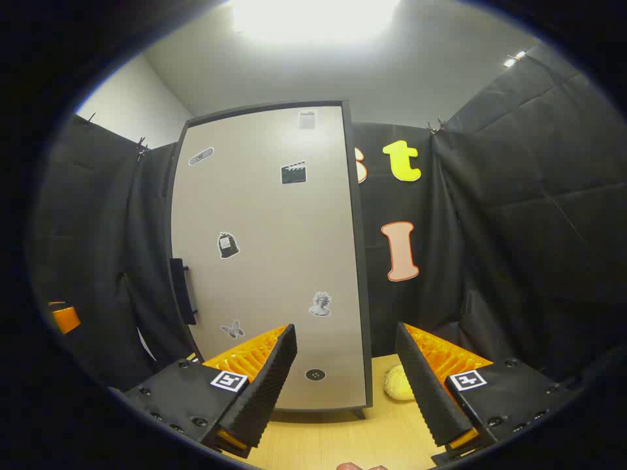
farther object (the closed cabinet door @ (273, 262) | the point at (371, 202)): the point at (371, 202)
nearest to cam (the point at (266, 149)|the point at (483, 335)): the point at (266, 149)
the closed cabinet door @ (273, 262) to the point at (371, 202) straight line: 0.918 m
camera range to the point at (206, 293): 0.364 m
